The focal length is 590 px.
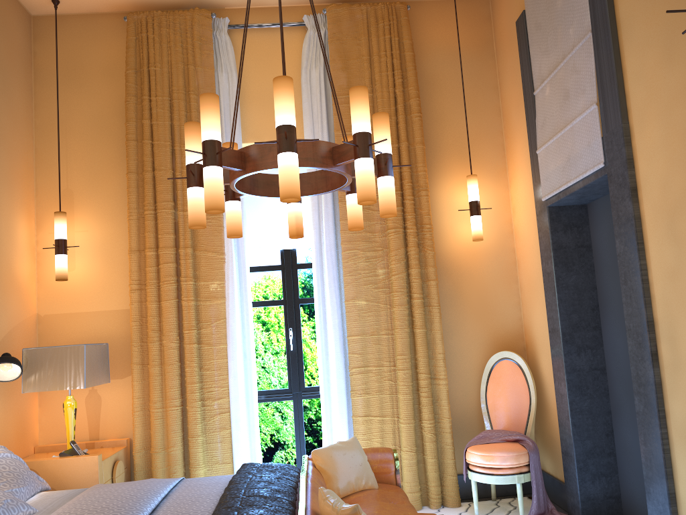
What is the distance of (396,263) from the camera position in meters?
4.67

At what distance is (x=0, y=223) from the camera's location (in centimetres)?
423

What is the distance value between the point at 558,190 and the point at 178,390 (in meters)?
3.09

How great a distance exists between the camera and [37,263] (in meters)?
4.75

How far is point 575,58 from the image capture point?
363 cm

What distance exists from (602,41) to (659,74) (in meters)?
0.54

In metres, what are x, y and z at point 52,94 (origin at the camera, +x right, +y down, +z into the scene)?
(-2.40, -1.45, 4.91)

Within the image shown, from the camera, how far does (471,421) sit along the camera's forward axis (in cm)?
479

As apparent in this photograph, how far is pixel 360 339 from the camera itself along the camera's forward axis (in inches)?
184

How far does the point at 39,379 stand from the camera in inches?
157

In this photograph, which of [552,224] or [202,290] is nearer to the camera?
[552,224]

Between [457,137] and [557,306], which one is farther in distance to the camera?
[457,137]

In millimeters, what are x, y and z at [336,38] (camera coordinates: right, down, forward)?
(-53, -1913, 4914)

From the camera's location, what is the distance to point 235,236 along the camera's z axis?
3336mm

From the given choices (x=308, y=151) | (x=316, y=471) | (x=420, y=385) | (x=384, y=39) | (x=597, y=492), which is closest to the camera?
(x=308, y=151)

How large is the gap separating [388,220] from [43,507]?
302cm

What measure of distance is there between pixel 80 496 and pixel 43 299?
2029 millimetres

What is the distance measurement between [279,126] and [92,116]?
307cm

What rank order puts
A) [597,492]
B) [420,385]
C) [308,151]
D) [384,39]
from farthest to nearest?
[384,39], [420,385], [597,492], [308,151]

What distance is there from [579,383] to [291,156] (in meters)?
2.71

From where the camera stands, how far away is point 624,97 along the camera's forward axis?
10.4ft

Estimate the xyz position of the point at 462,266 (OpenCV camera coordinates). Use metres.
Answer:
(0.99, -0.03, 4.93)

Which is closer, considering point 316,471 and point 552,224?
point 316,471
